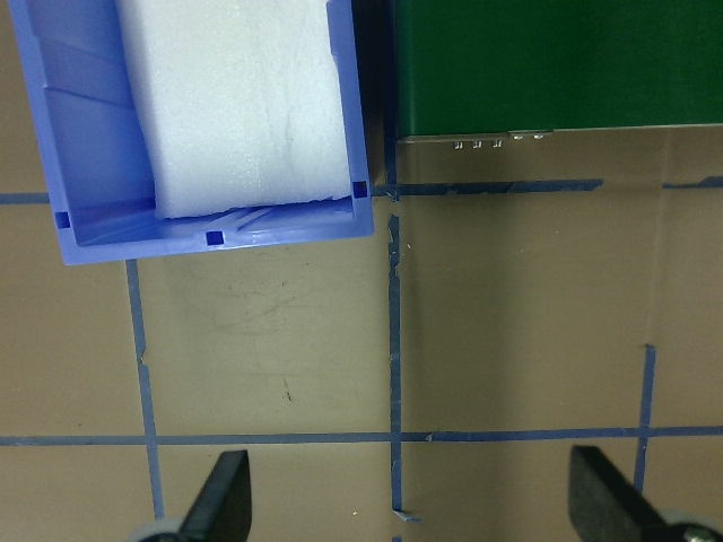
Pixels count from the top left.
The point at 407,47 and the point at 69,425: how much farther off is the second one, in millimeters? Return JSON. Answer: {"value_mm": 143}
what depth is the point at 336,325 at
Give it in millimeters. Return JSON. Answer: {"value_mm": 491}
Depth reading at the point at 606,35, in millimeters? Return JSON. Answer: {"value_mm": 366}
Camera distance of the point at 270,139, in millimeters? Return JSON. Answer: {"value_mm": 424}
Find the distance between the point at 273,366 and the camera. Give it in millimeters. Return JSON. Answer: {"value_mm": 500}
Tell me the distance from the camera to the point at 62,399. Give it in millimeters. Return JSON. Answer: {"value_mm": 511}
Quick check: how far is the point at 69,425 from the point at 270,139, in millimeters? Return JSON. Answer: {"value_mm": 349}
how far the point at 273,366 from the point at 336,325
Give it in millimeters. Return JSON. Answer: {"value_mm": 72}
